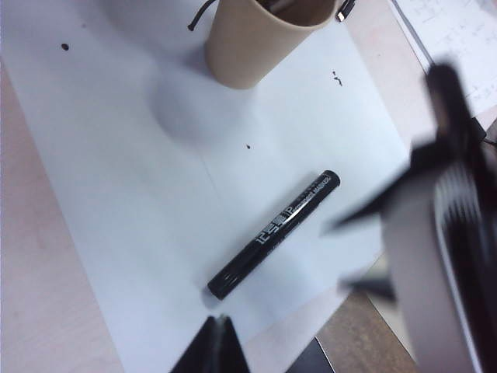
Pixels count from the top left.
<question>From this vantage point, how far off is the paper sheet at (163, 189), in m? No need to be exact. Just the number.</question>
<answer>0.25</answer>
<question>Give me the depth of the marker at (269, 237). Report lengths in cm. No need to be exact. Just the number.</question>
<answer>26</answer>
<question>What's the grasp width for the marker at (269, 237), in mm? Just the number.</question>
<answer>16</answer>
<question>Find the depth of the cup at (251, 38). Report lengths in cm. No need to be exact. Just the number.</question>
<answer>23</answer>
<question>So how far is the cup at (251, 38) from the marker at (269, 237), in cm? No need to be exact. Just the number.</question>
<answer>14</answer>
